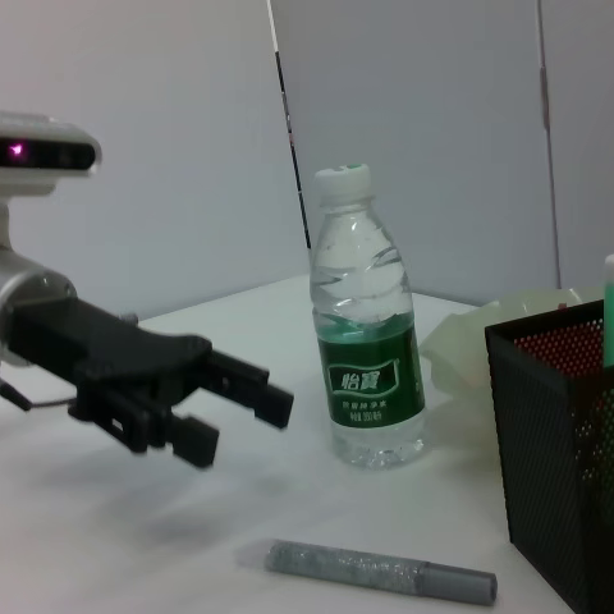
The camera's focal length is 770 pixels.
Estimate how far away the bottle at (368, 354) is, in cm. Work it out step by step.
Actual size ≈ 18.1 cm
Endpoints: (342, 168), (385, 465)
Size in pixels = sqrt((385 - 342)^2 + (465 - 168)^2) = 300 px
Depth = focal length * actual size / size in pixels = 770 * 18.1 / 300 = 46.5 cm
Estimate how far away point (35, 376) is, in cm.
76.3
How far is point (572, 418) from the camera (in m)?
0.293
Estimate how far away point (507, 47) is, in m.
0.641
